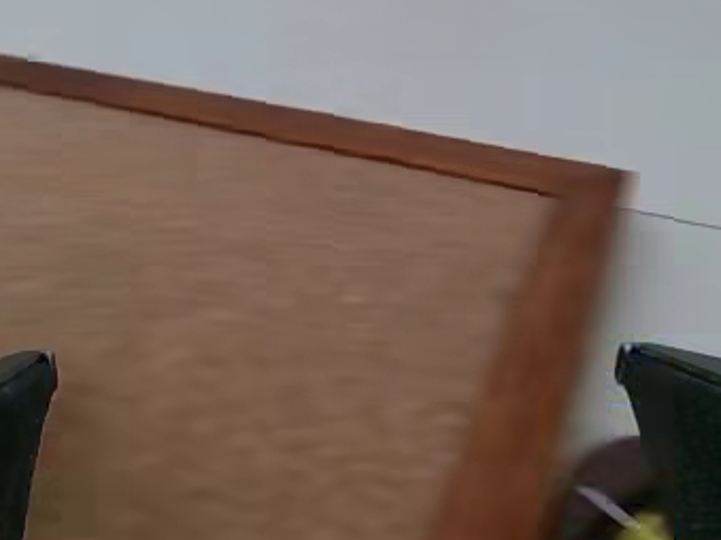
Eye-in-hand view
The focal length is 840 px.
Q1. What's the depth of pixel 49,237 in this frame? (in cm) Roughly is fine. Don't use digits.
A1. Twenty-one centimetres

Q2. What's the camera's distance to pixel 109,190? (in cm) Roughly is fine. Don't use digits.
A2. Twenty-three centimetres

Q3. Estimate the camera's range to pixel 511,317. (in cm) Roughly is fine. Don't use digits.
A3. Twenty centimetres

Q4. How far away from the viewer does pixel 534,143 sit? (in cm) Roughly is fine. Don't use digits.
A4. Twenty-nine centimetres

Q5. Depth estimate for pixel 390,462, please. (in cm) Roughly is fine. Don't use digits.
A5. Sixteen centimetres

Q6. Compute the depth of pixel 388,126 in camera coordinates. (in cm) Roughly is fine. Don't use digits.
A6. Twenty-seven centimetres

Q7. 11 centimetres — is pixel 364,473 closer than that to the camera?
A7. Nope

